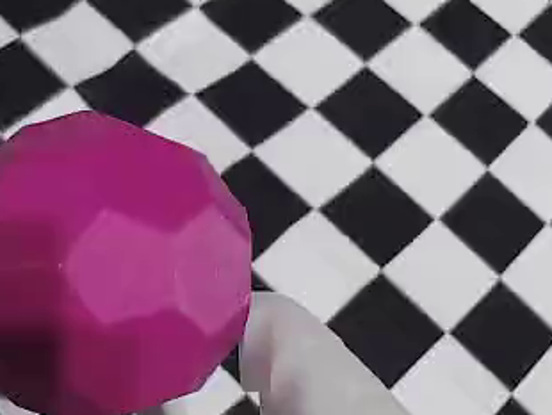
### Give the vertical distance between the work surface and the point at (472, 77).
0.0cm

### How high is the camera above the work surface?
18.5cm

